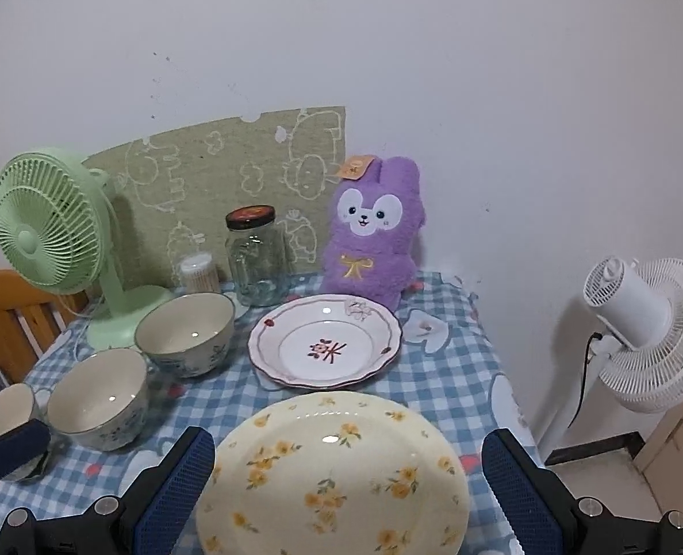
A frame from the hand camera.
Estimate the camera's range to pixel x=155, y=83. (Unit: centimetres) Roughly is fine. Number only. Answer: 45
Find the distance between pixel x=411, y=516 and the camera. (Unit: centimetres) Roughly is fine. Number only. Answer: 21
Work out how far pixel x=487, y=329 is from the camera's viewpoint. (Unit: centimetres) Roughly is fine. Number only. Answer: 65
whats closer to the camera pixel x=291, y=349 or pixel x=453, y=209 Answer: pixel x=291, y=349
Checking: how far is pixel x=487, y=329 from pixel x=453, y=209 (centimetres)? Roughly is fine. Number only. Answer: 26
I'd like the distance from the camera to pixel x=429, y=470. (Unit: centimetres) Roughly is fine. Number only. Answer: 23
